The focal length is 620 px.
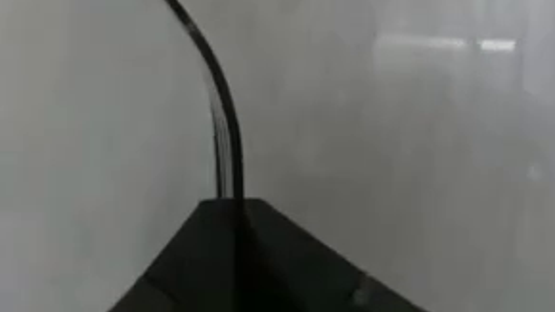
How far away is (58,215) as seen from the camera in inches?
5.29

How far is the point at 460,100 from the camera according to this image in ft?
0.40

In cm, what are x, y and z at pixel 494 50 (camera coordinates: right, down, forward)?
(3.9, -2.0, 12.2)

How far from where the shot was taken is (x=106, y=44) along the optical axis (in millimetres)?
132

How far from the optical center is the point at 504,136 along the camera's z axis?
0.12m

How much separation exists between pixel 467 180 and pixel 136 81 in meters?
0.07

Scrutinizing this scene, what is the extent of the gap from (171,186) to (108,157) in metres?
0.02

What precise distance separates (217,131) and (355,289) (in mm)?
62

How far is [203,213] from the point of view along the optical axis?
3.85 inches

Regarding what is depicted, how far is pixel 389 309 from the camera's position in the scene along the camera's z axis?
0.231 ft

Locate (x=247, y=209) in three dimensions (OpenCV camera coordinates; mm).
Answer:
(-5, 9, 101)

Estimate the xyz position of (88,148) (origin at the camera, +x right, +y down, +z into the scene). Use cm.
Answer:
(-4.2, -0.2, 13.3)

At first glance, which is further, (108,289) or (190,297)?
(108,289)

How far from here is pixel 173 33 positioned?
0.13 m

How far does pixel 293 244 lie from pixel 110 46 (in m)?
0.07

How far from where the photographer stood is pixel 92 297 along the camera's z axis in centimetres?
13.3

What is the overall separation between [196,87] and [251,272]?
0.05 meters

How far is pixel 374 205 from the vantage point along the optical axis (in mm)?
125

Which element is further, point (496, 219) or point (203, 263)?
point (496, 219)

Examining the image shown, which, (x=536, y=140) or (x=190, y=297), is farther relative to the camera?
(x=536, y=140)

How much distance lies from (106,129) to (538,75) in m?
0.09
